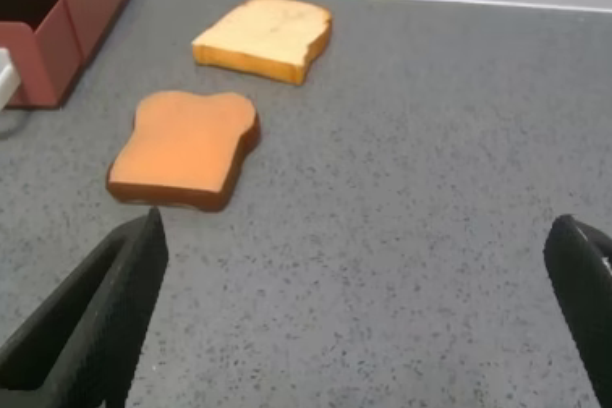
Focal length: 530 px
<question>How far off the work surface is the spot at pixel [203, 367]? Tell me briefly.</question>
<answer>Its height is 0 millimetres.</answer>
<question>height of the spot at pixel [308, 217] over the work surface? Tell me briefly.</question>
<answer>It's 0 millimetres up.</answer>
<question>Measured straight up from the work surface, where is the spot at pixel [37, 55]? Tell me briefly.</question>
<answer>It's 48 millimetres up.</answer>
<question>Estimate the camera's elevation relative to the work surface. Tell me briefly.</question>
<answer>The camera is at 251 millimetres.</answer>
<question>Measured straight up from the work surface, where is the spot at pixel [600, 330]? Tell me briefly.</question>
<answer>Its height is 168 millimetres.</answer>
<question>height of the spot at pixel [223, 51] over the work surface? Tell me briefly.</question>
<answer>Its height is 19 millimetres.</answer>
